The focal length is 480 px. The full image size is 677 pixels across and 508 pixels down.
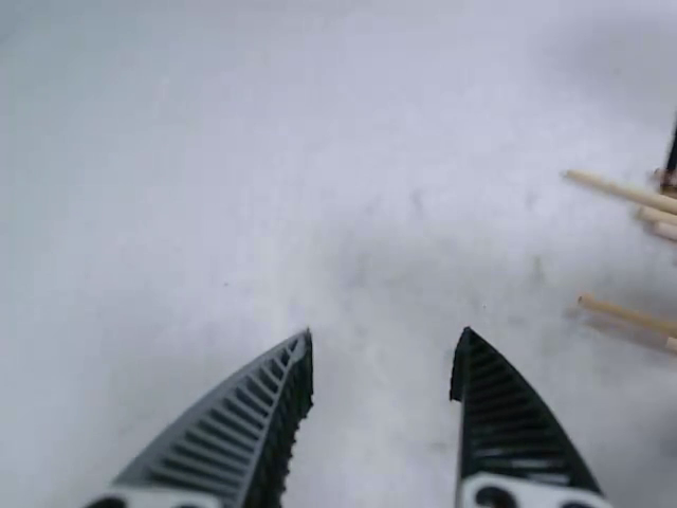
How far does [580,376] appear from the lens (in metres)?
0.171

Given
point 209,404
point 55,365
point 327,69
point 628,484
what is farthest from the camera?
point 327,69

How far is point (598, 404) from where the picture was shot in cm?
16.6

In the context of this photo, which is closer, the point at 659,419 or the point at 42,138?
the point at 659,419

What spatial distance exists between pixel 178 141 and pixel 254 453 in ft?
0.636

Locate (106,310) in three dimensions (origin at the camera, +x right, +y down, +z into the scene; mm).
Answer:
(-96, 27, 209)

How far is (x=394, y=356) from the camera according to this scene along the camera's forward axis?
0.181m

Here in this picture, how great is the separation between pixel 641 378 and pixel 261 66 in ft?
0.748

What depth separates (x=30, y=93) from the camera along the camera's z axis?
0.923 feet

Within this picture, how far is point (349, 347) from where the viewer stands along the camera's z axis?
18.5 centimetres

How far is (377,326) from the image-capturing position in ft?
0.615

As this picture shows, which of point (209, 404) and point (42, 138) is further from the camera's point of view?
point (42, 138)

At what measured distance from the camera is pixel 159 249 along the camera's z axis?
0.718 feet

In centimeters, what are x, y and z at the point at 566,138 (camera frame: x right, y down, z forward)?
(10.6, -4.9, 21.6)

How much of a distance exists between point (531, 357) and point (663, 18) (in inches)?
7.66

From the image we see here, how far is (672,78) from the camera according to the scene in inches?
8.78

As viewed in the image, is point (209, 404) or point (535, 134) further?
point (535, 134)

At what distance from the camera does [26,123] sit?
27.0 centimetres

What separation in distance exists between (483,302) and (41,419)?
0.590 feet

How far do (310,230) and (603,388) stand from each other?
126 millimetres

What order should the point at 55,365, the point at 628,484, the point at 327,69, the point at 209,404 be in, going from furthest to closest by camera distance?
the point at 327,69, the point at 55,365, the point at 628,484, the point at 209,404

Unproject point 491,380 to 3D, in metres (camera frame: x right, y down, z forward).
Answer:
(0.037, 0.030, 0.109)

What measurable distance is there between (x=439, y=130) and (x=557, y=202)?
2.45 inches
